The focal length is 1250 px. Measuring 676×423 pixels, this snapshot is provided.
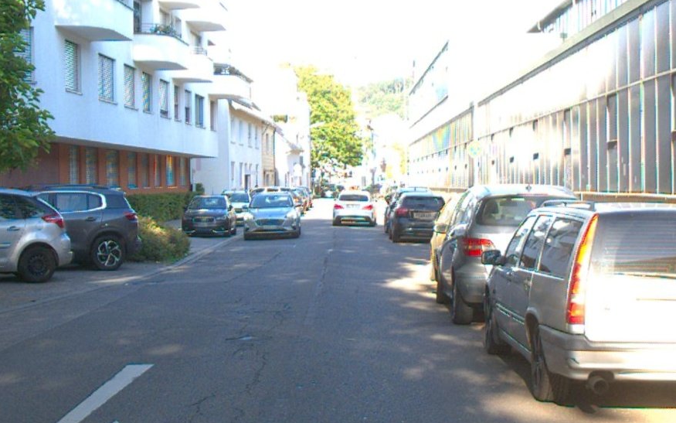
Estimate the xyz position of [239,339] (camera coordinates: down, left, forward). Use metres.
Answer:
(1.23, 1.00, 12.57)

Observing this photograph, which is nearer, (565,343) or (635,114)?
(565,343)

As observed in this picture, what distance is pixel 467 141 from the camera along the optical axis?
54.6 meters

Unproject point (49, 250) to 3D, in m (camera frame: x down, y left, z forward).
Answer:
(0.67, 5.25, 22.58)

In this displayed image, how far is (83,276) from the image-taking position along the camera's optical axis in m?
23.5

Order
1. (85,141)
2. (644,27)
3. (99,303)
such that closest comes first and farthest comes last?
(99,303)
(644,27)
(85,141)

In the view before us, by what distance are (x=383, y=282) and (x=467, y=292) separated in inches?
249

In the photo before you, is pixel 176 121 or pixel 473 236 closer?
pixel 473 236

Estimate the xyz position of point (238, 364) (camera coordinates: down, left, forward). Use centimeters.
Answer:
(125, 86, 1068)

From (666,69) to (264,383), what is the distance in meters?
13.1

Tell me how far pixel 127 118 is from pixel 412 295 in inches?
1214

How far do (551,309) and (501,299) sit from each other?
257 cm

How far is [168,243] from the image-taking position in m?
29.9

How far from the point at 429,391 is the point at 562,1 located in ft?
173

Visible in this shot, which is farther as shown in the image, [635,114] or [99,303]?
[635,114]

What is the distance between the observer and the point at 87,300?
18.3 meters

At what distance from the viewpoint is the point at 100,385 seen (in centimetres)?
972

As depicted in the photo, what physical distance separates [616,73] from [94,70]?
2265 centimetres

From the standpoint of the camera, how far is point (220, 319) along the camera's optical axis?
14.4 meters

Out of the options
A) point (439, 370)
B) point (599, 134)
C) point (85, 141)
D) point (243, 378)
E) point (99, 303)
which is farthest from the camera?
point (85, 141)

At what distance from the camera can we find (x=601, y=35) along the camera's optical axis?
2586 centimetres

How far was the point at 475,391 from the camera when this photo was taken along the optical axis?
936 centimetres

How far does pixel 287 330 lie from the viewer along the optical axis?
13.1 meters
